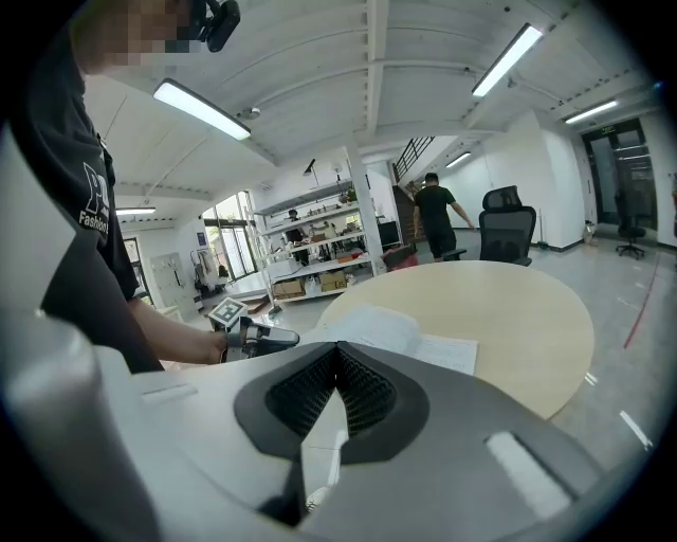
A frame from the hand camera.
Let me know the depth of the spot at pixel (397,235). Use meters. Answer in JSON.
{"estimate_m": 4.21}

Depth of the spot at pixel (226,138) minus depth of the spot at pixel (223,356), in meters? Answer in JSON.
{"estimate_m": 1.26}

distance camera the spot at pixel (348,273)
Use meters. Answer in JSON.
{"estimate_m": 2.71}

